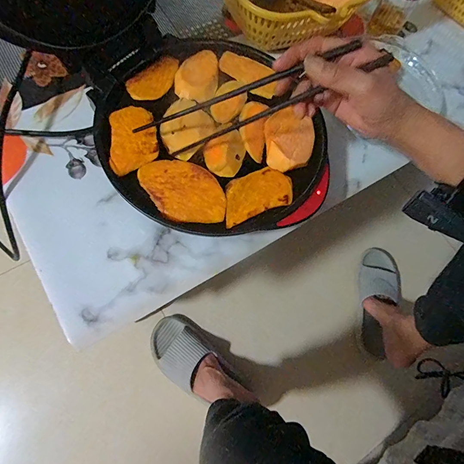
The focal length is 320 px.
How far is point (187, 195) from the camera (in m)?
0.361
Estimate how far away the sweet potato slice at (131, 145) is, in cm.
37.5
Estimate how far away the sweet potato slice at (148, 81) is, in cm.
41.5
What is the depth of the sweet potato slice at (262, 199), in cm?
38.0
